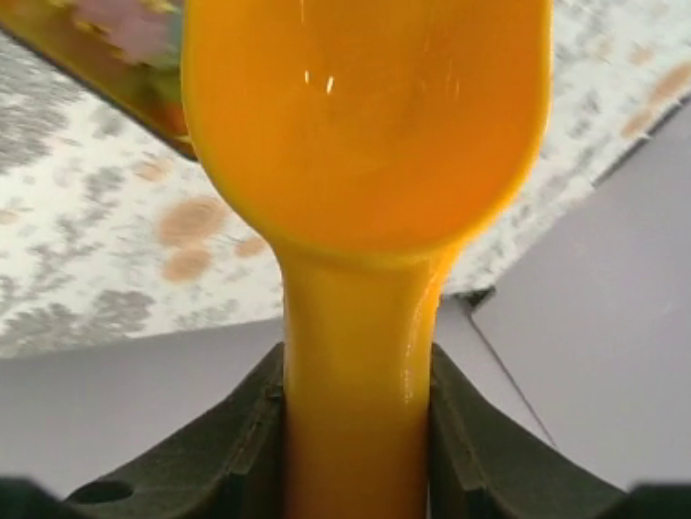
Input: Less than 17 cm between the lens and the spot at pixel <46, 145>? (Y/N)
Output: N.
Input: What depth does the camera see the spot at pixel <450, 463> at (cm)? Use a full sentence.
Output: The spot at pixel <450, 463> sits 8.4 cm from the camera.
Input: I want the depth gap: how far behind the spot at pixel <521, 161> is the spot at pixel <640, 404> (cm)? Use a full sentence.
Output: Along the depth axis, the spot at pixel <640, 404> lies beyond the spot at pixel <521, 161> by 50.0 cm.
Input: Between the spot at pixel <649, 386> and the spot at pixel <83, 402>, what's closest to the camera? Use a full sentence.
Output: Weighing the spot at pixel <649, 386> against the spot at pixel <83, 402> for camera distance, the nearer is the spot at pixel <83, 402>.
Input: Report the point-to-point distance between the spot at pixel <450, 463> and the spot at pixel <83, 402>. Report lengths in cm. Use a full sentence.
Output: Going straight from the spot at pixel <450, 463> to the spot at pixel <83, 402> covers 41.9 cm.
